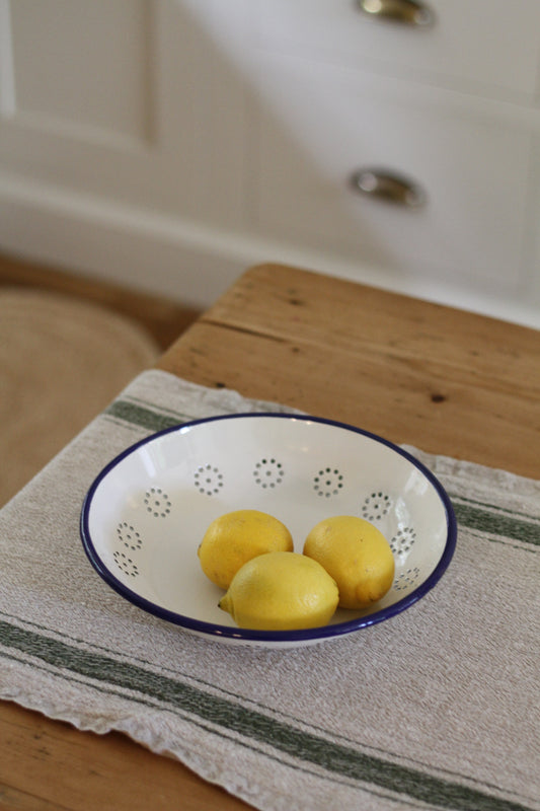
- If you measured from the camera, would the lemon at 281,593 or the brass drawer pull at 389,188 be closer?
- The lemon is nearer.
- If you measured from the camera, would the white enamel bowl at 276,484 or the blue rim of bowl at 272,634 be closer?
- The blue rim of bowl is nearer.
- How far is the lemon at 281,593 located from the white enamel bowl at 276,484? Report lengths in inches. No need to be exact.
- Looks like 7 inches.
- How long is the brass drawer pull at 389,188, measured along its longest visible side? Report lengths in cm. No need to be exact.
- I'd say 11 centimeters.
